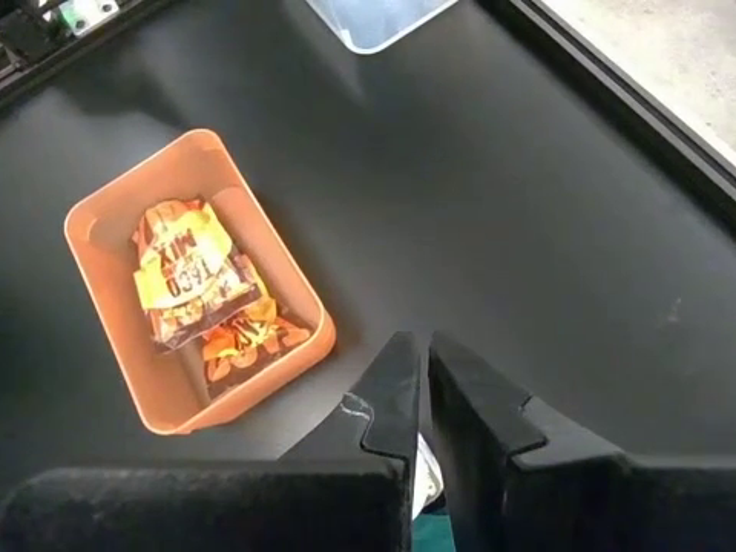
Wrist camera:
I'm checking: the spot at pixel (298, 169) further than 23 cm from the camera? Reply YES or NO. YES
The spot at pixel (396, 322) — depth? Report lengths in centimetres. 36
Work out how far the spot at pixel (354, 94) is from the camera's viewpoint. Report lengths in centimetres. 43
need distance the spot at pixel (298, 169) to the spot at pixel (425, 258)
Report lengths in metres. 0.13
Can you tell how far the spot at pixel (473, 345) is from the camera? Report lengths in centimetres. 34
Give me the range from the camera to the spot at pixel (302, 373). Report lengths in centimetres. 36
